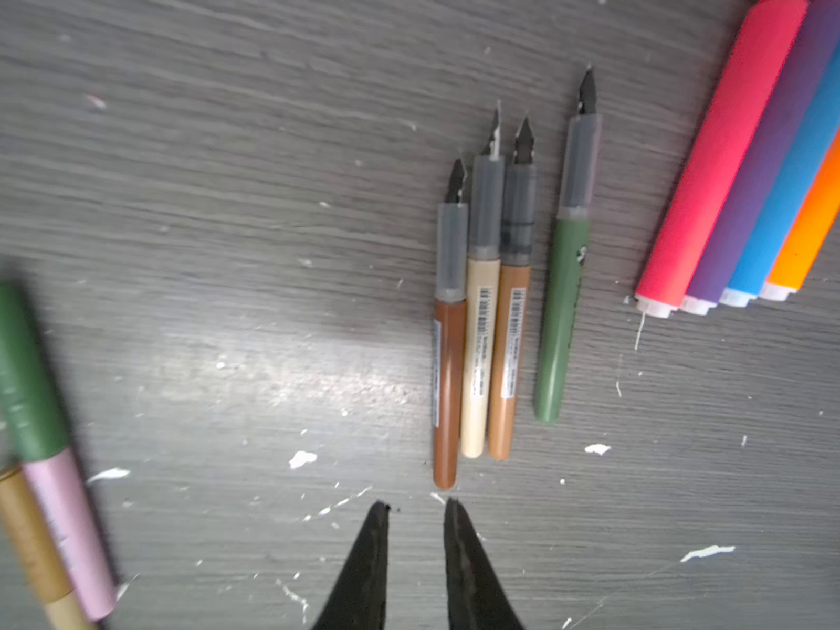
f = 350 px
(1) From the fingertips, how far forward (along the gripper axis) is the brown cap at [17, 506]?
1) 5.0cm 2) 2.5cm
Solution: 2)
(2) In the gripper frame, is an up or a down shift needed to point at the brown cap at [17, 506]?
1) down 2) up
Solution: 1)
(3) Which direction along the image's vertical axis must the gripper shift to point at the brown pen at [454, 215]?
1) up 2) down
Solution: 1)
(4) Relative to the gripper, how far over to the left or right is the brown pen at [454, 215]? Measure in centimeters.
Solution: right 1.3cm
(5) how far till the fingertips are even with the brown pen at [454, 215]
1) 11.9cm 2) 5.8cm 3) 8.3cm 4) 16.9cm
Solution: 2)
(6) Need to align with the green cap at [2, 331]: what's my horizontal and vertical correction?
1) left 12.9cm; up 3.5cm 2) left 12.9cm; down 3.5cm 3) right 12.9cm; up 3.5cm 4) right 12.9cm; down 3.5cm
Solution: 1)
